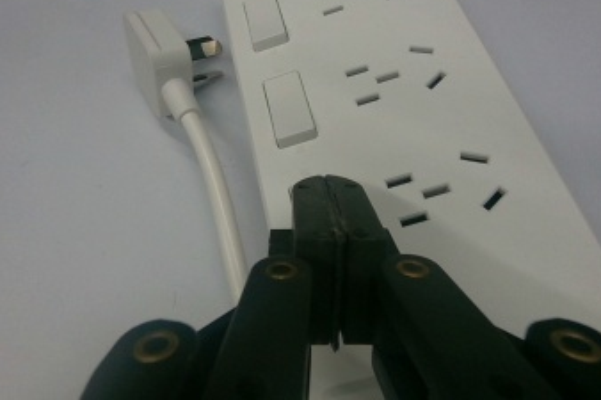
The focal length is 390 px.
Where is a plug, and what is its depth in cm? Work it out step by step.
Location: (162, 56)
Edges: (173, 25), (173, 116)
Size in pixels = 116 − 25 = 91 px
Actual size ≈ 3.7 cm
Distance from the camera = focal length × actual size ÷ size in pixels = 390 × 3.7 ÷ 91 = 15.9 cm
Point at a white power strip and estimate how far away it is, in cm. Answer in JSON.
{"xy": [381, 107], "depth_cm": 12.7}
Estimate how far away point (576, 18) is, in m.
0.153
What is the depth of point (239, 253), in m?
0.125
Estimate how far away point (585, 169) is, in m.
0.130
